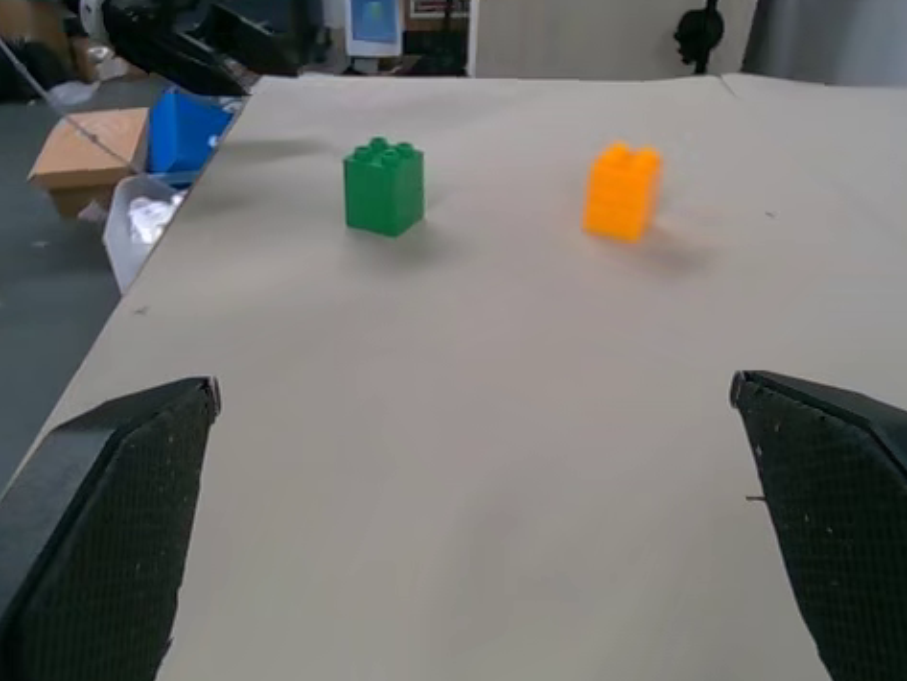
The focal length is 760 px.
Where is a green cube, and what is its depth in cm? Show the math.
Position in the image: (384, 188)
Edges: (384, 137), (384, 234)
Span in pixels = 234 - 137 = 97 px
Real span ~ 4.9 cm
Depth = focal length * real span / span in pixels = 760 * 4.9 / 97 = 38.4 cm
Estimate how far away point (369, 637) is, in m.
0.20
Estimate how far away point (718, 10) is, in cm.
104.6
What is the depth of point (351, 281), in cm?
35.5
